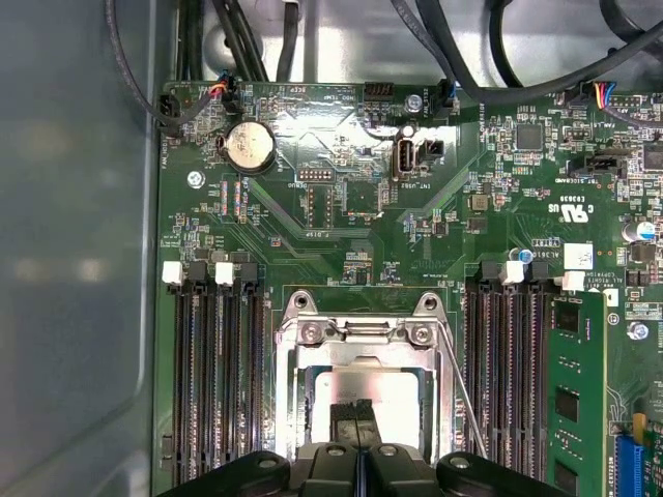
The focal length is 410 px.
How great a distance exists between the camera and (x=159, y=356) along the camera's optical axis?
0.569 feet

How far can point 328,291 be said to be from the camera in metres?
0.18

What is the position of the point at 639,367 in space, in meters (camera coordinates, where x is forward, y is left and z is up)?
(0.179, -0.137, -0.050)

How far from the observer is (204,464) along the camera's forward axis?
172 mm

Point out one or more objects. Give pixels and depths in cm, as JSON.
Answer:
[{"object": "cpu cover", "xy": [298, 386], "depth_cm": 17.2}, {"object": "green circuit board", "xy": [312, 217], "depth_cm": 17.9}, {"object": "small flat square cpu", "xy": [394, 398], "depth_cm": 16.9}]

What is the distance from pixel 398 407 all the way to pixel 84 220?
0.443ft

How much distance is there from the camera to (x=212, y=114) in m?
0.18

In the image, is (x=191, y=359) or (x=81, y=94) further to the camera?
(x=191, y=359)

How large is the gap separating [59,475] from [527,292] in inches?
6.94

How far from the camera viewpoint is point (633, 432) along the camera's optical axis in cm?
17.3

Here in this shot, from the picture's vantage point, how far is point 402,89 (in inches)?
7.13

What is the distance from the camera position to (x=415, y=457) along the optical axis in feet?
0.37

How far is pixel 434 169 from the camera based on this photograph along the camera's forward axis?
0.18 meters

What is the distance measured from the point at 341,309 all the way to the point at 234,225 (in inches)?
2.31

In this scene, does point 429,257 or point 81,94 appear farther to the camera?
point 429,257

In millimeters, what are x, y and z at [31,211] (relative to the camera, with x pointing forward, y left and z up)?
(104, 76, 11)

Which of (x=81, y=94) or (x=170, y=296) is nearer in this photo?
(x=81, y=94)

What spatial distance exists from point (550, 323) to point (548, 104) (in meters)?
0.10
